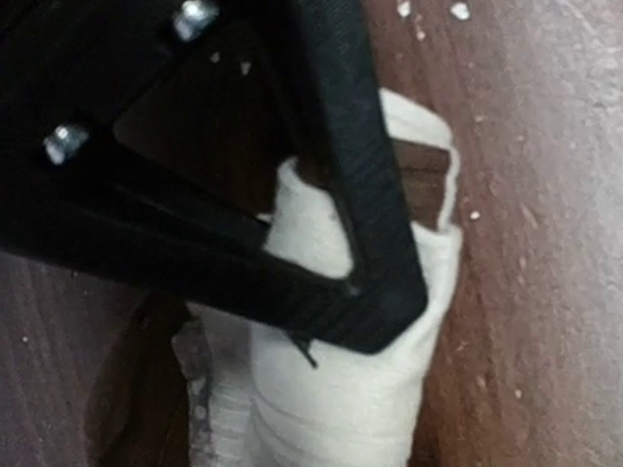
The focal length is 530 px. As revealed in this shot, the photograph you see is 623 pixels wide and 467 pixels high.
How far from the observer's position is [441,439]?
4.36 inches

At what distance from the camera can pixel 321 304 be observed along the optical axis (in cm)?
8.3

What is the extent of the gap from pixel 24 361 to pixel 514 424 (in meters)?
0.136

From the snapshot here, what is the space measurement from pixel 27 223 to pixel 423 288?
6.3 cm

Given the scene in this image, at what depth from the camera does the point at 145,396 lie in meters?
0.131

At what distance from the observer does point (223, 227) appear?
0.301 feet

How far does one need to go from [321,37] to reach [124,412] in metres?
0.113

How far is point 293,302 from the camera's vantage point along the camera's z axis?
81 millimetres

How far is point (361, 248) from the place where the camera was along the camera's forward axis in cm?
8.0

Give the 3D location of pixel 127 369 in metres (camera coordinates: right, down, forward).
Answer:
(-0.048, 0.036, 0.133)

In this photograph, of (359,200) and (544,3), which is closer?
(359,200)

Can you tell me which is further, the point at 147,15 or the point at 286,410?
the point at 286,410

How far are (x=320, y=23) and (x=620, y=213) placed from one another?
3.11 inches

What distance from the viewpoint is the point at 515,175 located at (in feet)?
0.355

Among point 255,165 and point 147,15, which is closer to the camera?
point 147,15

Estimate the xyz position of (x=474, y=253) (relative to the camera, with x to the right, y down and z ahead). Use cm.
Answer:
(3.5, 0.4, 11.0)

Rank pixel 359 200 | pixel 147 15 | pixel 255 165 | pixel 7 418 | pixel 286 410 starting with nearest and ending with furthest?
1. pixel 147 15
2. pixel 359 200
3. pixel 286 410
4. pixel 255 165
5. pixel 7 418

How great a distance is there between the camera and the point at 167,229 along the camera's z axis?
0.071 m

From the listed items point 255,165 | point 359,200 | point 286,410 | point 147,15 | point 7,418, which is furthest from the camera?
point 7,418

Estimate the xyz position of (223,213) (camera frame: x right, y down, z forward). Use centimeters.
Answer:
(-1.6, -0.4, 9.4)

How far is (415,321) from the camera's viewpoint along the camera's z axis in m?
0.093

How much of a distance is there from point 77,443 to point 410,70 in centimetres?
13.5

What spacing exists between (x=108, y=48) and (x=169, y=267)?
0.102ft
